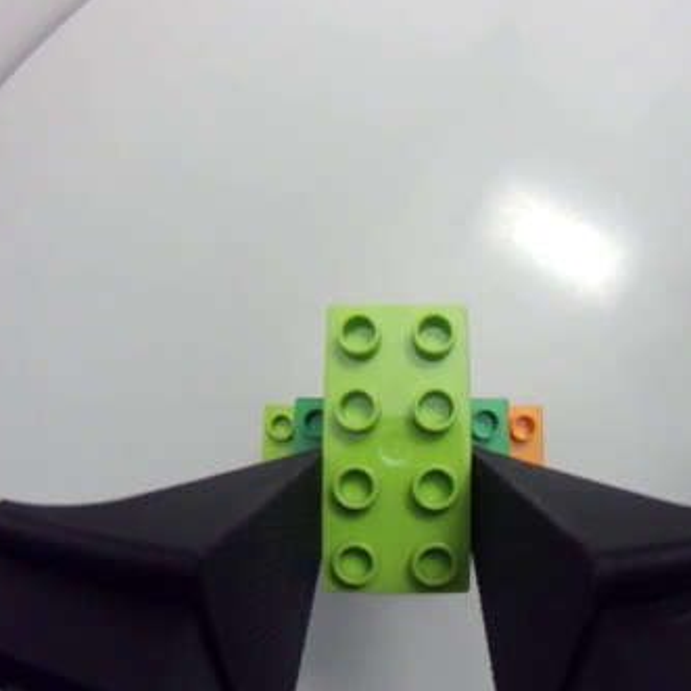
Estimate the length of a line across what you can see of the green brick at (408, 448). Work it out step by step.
Actual size ≈ 3.0 cm
Opposite edges: (324, 448), (470, 448)
Size in pixels = 470 - 324 = 146 px
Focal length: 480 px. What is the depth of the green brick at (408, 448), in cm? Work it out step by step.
Depth = focal length * actual size / size in pixels = 480 * 3.0 / 146 = 9.9 cm
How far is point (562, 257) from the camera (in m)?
0.217
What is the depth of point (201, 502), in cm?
6.0
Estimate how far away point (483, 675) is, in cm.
16.6
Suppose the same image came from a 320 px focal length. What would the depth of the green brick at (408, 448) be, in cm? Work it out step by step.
Depth = focal length * actual size / size in pixels = 320 * 3.0 / 146 = 6.6 cm
